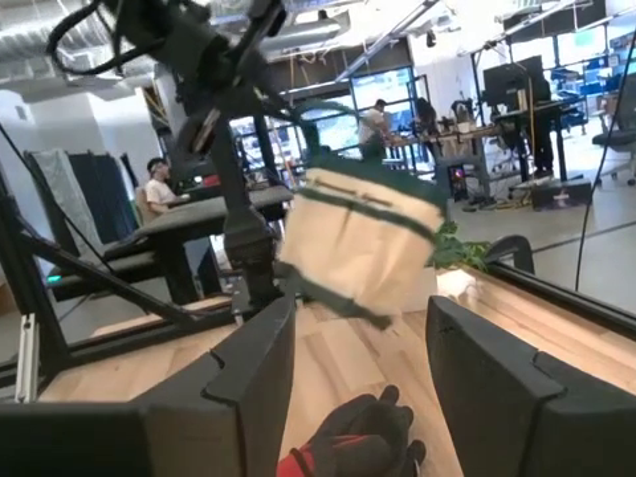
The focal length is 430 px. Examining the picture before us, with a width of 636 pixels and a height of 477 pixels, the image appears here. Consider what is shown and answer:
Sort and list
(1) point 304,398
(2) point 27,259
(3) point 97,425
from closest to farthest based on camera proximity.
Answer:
(3) point 97,425, (1) point 304,398, (2) point 27,259

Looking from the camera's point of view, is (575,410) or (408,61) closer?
(575,410)

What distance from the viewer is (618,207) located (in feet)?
11.85

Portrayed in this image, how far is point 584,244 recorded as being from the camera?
9.939ft

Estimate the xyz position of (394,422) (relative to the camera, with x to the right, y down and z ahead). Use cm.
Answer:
(5.7, 13.6, 31.6)

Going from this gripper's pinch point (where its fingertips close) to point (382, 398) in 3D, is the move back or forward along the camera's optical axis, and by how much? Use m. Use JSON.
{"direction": "forward", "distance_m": 0.287}

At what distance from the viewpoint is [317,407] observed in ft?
1.49

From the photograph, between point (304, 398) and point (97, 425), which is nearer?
point (97, 425)

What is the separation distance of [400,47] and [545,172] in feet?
7.77

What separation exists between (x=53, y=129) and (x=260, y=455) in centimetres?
622.7

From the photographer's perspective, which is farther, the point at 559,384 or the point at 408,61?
the point at 408,61

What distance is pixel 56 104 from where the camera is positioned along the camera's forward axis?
5.20m

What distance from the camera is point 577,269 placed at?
255.8cm

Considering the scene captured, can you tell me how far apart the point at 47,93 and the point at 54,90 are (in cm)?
10.1

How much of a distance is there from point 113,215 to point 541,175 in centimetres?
508.4

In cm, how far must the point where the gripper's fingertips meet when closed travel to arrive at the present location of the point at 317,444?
24.0

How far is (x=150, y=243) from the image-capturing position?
4.049ft

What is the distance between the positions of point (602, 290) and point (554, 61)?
3588 millimetres

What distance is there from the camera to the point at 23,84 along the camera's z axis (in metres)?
5.11

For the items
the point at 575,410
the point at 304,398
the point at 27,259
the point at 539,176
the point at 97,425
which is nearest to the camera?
the point at 97,425

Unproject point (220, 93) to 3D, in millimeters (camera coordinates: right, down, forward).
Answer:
(-98, -146, 432)

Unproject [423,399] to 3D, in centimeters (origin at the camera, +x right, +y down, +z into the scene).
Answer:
(10.6, 16.1, 42.6)

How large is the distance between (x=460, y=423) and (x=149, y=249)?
1.29 metres

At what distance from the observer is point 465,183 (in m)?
4.91

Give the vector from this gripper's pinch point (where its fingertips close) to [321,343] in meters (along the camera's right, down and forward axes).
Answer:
(-0.007, 0.128, 0.489)

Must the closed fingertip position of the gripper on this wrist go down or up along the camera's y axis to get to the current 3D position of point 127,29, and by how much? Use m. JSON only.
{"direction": "up", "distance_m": 0.219}

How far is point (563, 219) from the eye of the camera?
3703mm
